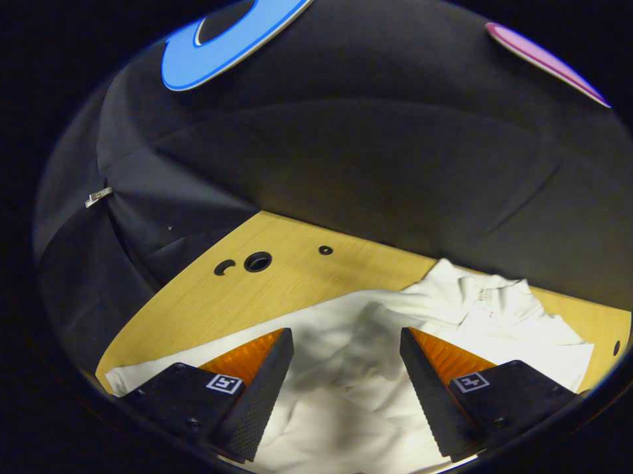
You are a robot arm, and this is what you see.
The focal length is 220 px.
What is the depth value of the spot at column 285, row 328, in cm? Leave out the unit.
14.3
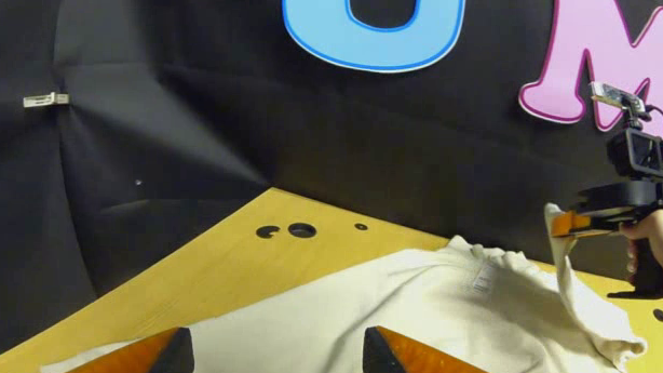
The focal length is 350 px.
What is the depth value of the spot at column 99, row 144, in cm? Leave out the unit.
60.0
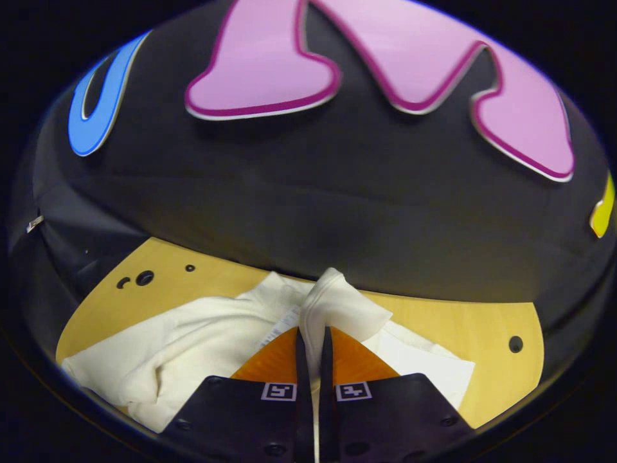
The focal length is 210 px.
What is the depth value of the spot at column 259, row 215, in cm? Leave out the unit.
25.0
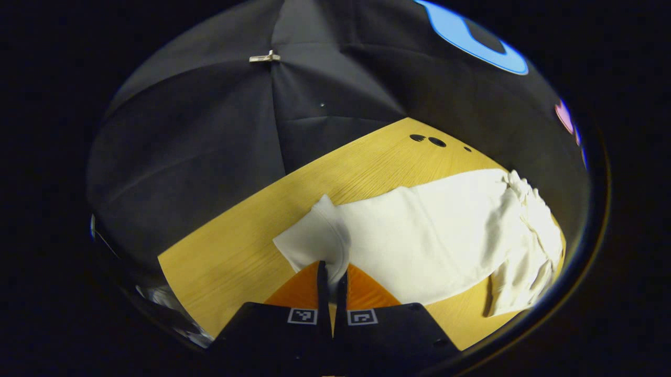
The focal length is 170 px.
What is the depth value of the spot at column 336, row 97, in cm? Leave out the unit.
46.2
